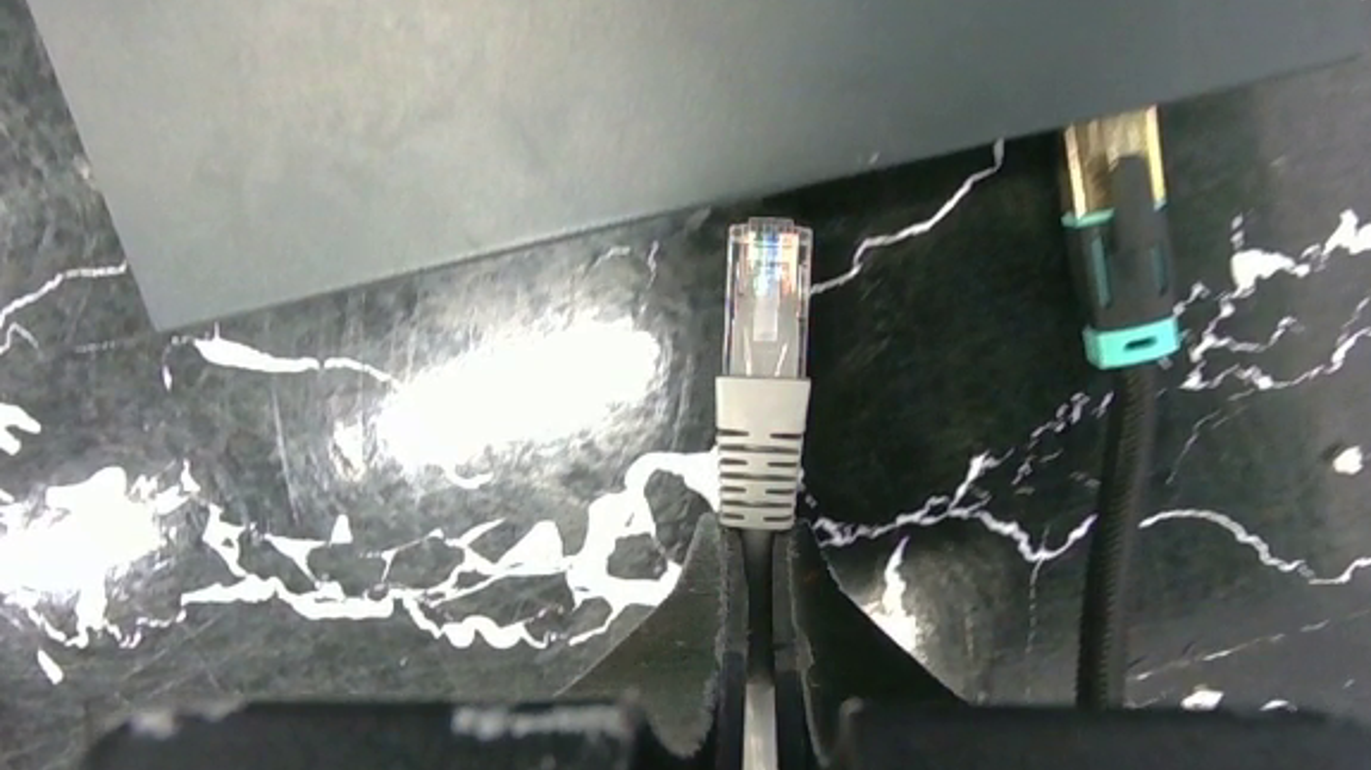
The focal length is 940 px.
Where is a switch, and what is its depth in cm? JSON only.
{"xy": [714, 29], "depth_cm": 11.2}
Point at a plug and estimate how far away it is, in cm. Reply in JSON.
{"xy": [768, 349], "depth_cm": 12.9}
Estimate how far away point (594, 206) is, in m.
0.118
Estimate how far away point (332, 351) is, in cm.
14.9
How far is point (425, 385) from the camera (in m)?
0.150
